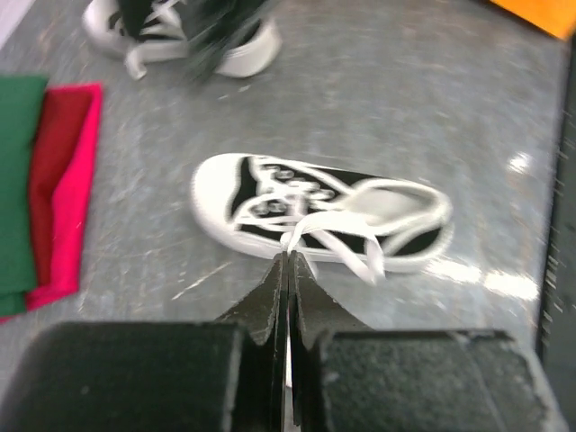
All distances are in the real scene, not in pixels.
Operator: Compute the norm of the vector from the spot at (383, 261) to the spot at (208, 114).
Robot: The distance is about 0.264 meters.
Operator: Work out how far the spot at (383, 261) is from the camera's viewpoint.
Robot: Approximately 0.305 meters.
Operator: Let me check the distance from the spot at (548, 115) to the spot at (215, 124).
Robot: Close to 0.373 meters.
Operator: How far off is the spot at (548, 115) from whoever took this picture?
Robot: 0.384 meters, roughly.
Operator: how far away is the spot at (215, 124) from the camera in this shot
Robot: Its depth is about 0.411 meters.
